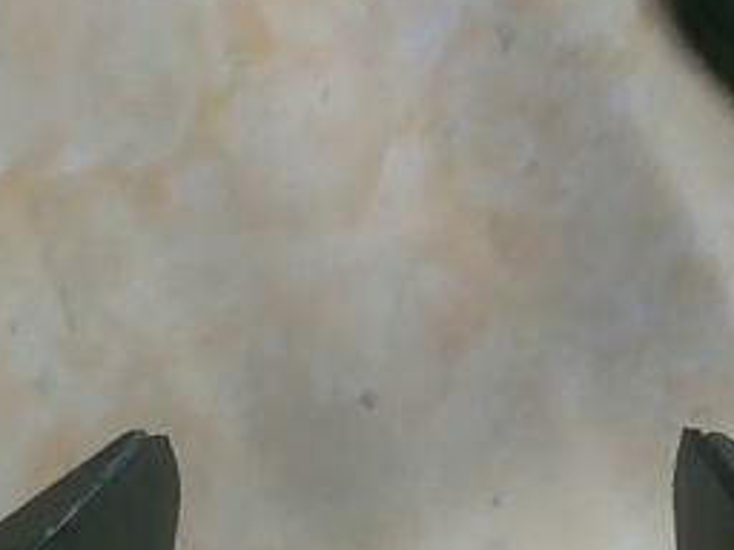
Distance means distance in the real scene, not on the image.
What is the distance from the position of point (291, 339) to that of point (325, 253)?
0.024 m

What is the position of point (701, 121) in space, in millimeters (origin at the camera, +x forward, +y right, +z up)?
(389, 106, 48)

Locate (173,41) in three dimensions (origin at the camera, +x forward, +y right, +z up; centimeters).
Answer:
(26.6, -4.1, 4.9)

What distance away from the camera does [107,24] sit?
0.256m

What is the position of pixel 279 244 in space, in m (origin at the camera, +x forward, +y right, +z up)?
(0.265, -0.018, 0.006)

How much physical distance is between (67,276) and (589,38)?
0.636 ft

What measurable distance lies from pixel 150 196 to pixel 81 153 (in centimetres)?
1.6

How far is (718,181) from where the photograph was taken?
1.260 ft

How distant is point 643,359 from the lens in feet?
1.082

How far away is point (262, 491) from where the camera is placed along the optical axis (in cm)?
24.1

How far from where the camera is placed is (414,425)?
0.271m

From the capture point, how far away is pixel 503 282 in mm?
305

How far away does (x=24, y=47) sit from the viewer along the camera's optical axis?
24.2cm

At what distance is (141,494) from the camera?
0.132 m

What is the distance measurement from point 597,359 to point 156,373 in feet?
0.424

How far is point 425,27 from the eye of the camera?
1.048 ft

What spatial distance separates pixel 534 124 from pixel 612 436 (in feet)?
0.285
